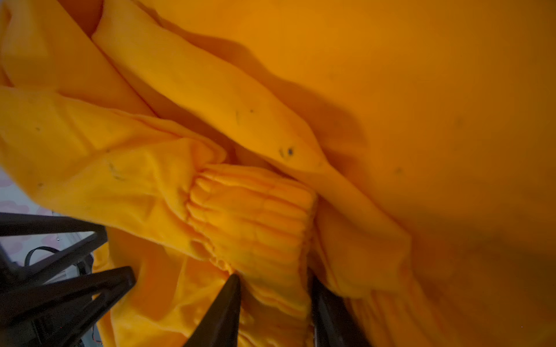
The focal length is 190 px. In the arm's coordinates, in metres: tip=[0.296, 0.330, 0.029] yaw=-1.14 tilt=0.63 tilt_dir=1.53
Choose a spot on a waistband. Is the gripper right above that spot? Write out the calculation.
Waistband: at (250, 210)
Spot straight below the gripper: (274, 283)
Error right in the image ≈ 0.000 m
Error up in the image ≈ 0.040 m
Image right, in the arm's axes = (cos(yaw), sin(yaw)) = (cos(-1.14), sin(-1.14)) = (0.418, -0.909)
Image up, in the arm's axes = (-sin(yaw), cos(yaw)) = (0.909, 0.418)
Move = error right × image right + error up × image up = 0.000 × (0.418, -0.909) + 0.040 × (0.909, 0.418) = (0.036, 0.017) m
Goal = tip + move = (0.296, 0.330) + (0.036, 0.017) = (0.332, 0.347) m
Length of the move = √(0.036² + 0.017²) = 0.040 m
Lined up (within 0.02 m)? 0.040 ≥ 0.02, so no
